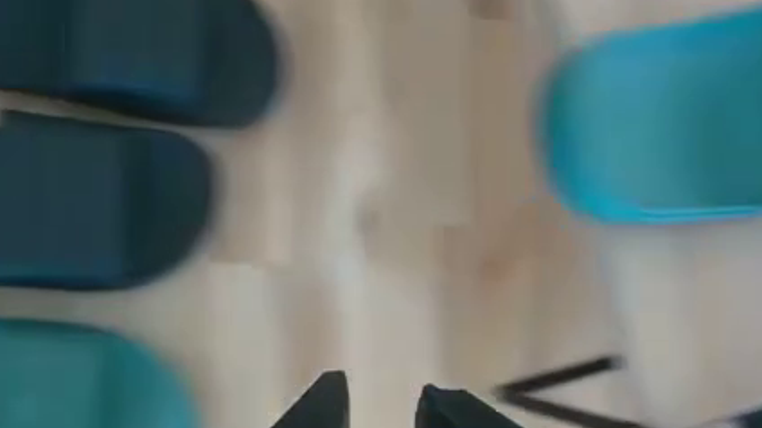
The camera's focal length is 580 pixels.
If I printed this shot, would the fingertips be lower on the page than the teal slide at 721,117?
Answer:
yes
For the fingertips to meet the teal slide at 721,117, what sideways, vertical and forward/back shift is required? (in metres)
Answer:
right: 0.156 m; up: 0.039 m; forward: 0.160 m
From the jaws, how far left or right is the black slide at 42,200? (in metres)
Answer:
left: 0.160 m
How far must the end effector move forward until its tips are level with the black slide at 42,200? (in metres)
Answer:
~0.205 m
